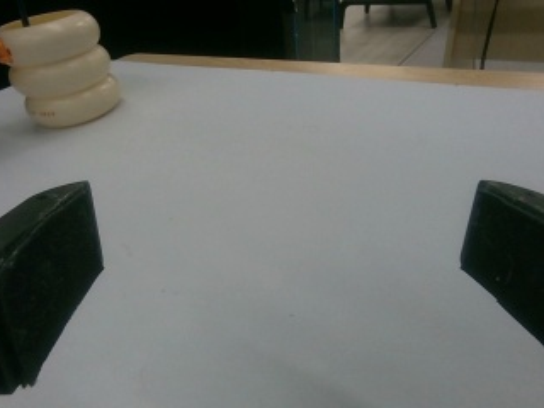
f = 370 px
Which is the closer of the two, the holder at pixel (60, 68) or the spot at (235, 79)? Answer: holder at pixel (60, 68)
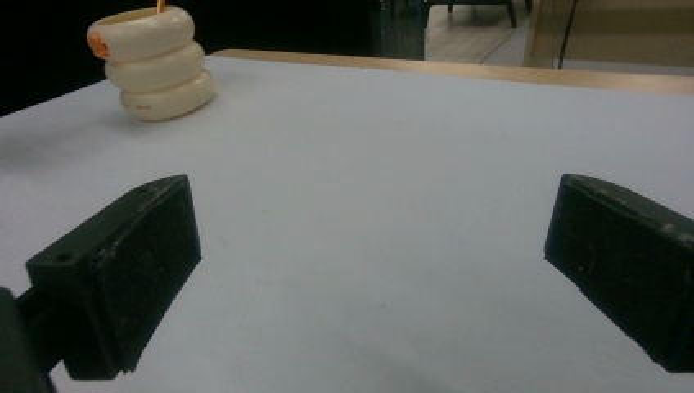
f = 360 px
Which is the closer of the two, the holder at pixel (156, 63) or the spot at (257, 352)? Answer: spot at (257, 352)
